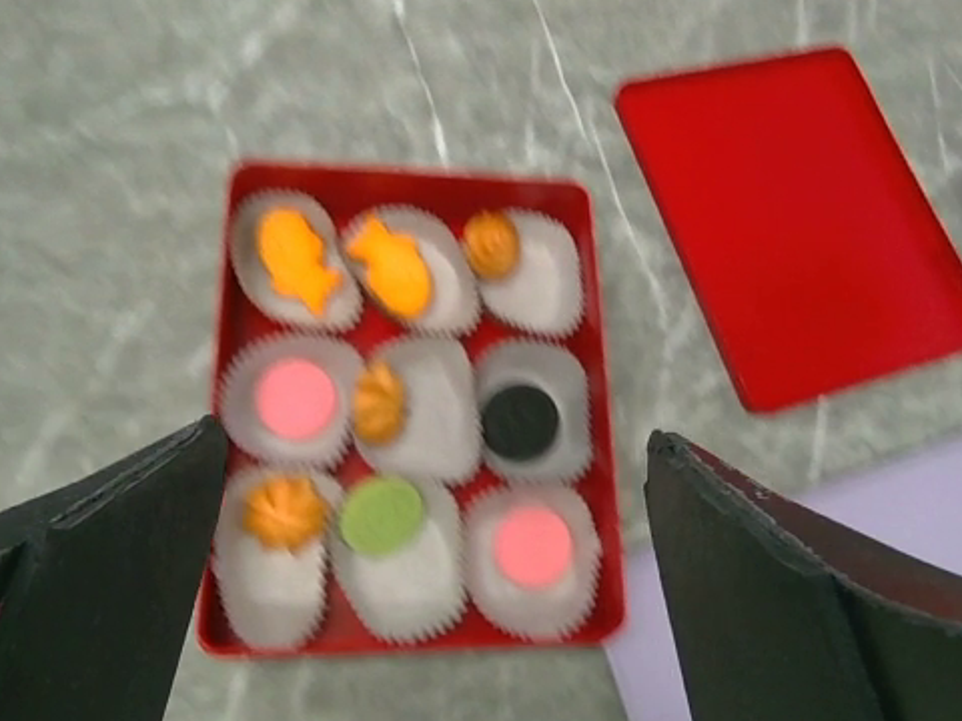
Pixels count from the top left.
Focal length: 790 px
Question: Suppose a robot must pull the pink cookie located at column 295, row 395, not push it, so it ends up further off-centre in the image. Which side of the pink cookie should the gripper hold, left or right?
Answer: left

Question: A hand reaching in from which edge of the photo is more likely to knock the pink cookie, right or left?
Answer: left

